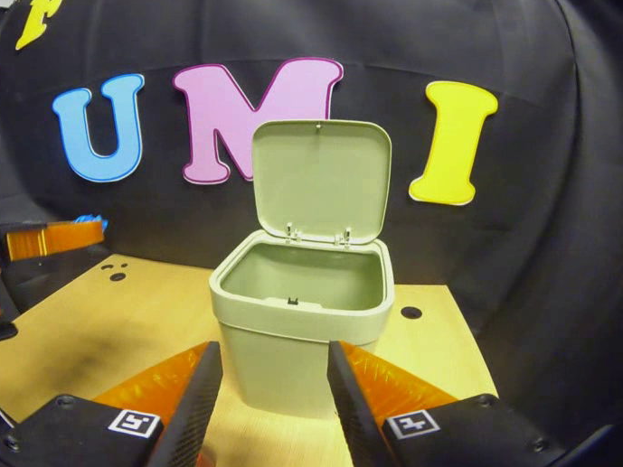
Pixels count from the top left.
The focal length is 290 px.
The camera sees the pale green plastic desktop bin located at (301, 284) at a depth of 19.4in.
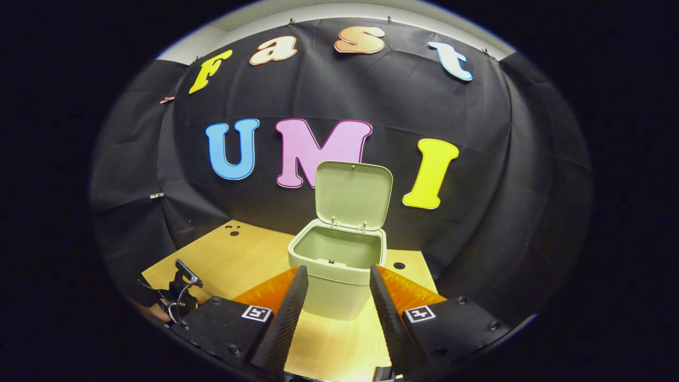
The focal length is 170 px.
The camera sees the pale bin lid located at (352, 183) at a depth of 16.2in.
